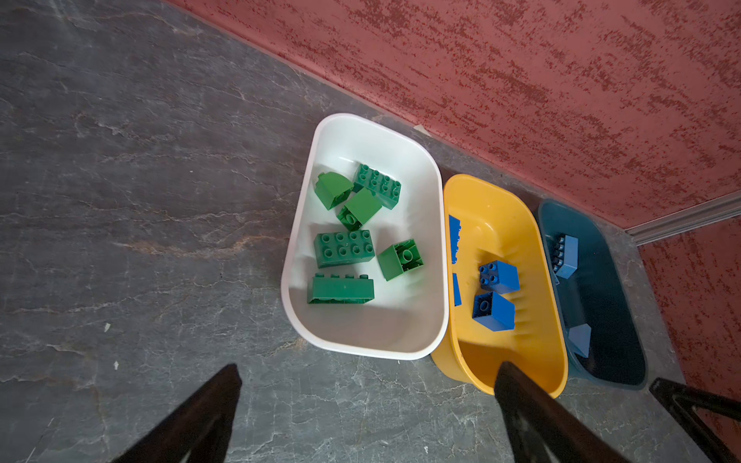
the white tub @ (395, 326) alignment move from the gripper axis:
Right 3.3 centimeters / down 13.5 centimeters.
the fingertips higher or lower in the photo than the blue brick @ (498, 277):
Lower.
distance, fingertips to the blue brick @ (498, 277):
31.2 centimeters.
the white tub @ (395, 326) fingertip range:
20.8 centimeters.
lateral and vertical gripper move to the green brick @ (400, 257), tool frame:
Right 4.0 centimeters / down 7.2 centimeters.
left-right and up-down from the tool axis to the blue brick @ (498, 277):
Right 17.9 centimeters / down 12.3 centimeters.
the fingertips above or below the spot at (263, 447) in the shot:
Above.
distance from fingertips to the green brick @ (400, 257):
20.7 centimeters.
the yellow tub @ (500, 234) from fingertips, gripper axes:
Right 21.7 centimeters / down 10.5 centimeters / forward 30.6 centimeters.
